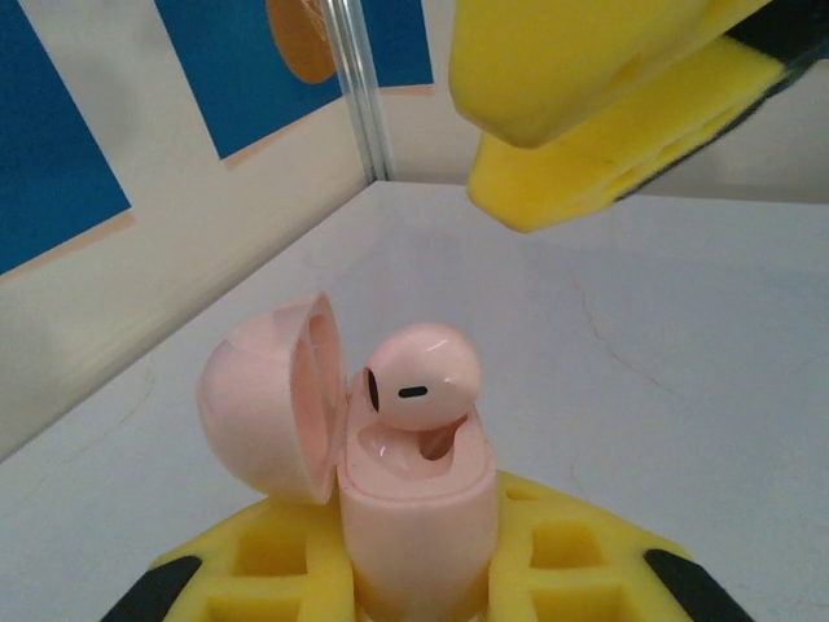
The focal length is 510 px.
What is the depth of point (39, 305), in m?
0.472
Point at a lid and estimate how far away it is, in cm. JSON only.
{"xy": [272, 385], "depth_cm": 5.8}
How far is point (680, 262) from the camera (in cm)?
48.6
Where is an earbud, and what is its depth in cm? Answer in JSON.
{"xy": [421, 379], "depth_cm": 6.7}
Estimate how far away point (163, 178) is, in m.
0.555
